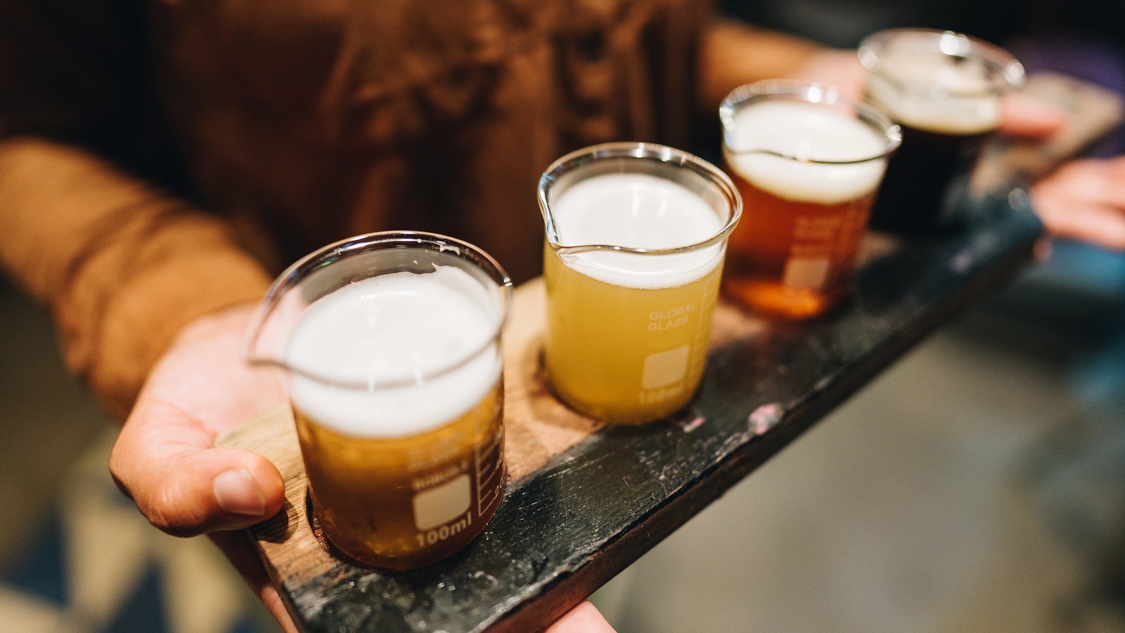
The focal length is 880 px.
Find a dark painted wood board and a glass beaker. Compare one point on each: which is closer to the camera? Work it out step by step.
Dark painted wood board: pixel (631, 471), depth ≈ 23.0 cm
Glass beaker: pixel (393, 390), depth ≈ 17.9 cm
Comparison: 17.9 < 23.0
Closer to the camera: glass beaker
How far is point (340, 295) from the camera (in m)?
0.207
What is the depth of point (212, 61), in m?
0.294
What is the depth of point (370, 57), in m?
0.293
